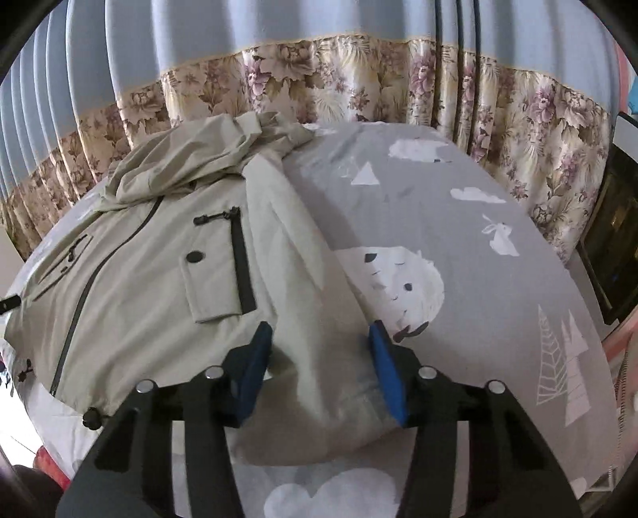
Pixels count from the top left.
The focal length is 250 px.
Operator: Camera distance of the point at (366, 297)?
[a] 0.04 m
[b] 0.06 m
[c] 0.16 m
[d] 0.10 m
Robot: c
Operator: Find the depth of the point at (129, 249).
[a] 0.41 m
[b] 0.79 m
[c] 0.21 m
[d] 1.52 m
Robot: c
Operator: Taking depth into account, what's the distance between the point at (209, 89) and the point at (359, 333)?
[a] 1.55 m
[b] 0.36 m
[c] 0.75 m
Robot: c
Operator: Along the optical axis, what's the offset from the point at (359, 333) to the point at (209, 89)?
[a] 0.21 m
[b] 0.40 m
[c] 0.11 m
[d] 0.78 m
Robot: b
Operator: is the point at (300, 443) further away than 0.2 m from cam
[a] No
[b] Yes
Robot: a
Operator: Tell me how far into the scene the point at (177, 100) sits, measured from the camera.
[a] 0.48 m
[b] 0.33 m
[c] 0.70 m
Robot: a
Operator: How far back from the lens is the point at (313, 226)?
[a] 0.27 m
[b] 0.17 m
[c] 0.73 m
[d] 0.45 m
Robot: b
